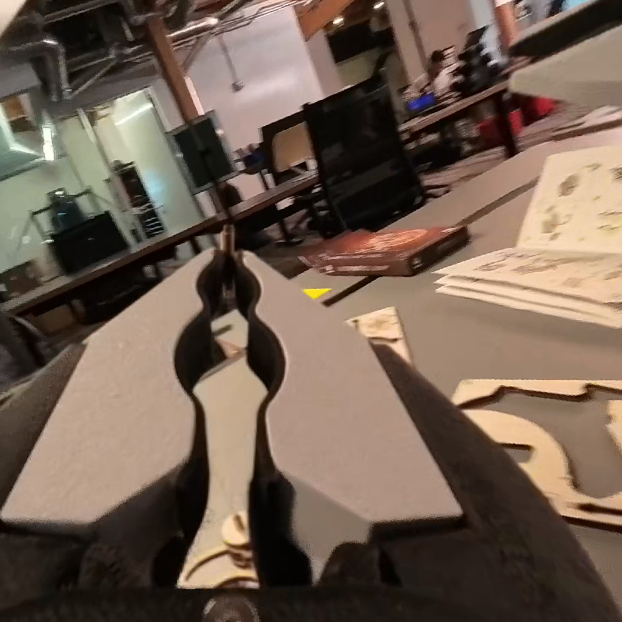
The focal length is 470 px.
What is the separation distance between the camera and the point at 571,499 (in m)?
0.20

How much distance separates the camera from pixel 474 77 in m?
3.34

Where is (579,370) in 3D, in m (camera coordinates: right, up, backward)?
(0.138, -0.031, -0.280)

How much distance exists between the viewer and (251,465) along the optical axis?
295 millimetres

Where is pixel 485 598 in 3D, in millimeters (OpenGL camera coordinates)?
(20, -34, -61)

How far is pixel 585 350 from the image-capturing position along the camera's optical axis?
0.29 metres

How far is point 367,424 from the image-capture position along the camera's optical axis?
0.267 feet

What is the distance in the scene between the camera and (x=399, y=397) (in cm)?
8.8

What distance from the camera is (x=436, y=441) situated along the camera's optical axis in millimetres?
81

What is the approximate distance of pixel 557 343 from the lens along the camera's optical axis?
1.017ft

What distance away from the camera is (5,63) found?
401.9 cm
